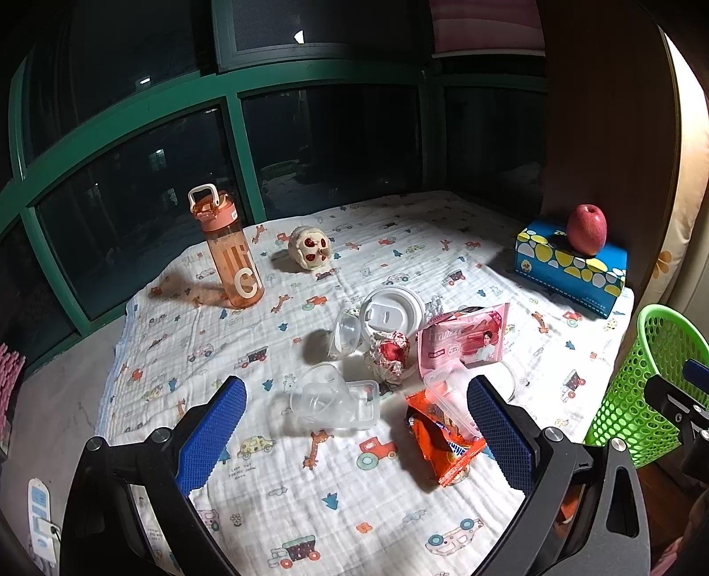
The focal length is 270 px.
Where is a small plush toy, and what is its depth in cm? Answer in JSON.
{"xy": [309, 244], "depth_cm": 52.4}
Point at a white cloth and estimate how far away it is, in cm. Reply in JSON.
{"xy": [372, 520], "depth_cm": 19.8}
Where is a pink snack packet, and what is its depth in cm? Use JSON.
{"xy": [469, 335], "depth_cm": 30.3}
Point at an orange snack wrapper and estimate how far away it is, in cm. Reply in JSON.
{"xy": [444, 446], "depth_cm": 22.1}
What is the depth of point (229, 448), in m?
0.272
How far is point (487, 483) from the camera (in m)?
0.203
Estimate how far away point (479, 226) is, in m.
0.652
